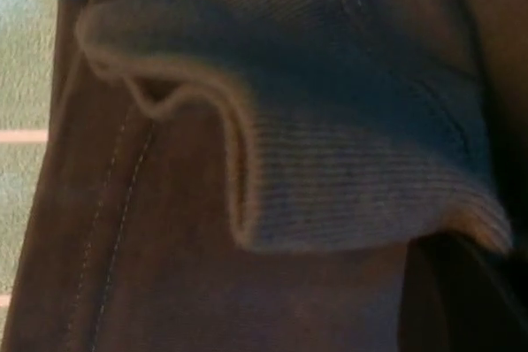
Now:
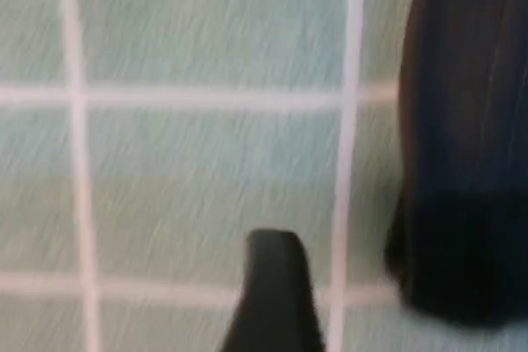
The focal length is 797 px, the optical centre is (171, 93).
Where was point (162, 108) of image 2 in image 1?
out of view
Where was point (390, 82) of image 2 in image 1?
out of view
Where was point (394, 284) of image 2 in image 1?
out of view
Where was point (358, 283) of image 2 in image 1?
out of view
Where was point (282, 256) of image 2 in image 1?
on the gripper
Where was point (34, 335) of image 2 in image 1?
out of view
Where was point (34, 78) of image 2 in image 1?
out of view
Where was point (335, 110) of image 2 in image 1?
out of view
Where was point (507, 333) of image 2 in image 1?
out of view
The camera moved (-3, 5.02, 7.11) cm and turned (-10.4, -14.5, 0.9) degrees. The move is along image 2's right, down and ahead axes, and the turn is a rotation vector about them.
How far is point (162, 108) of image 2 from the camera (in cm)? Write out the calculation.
Match in image 1: out of view, so can't triangulate
Depth ≈ 14.3 cm
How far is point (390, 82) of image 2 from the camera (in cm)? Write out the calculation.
Match in image 1: out of view, so can't triangulate
Depth ≈ 13.8 cm
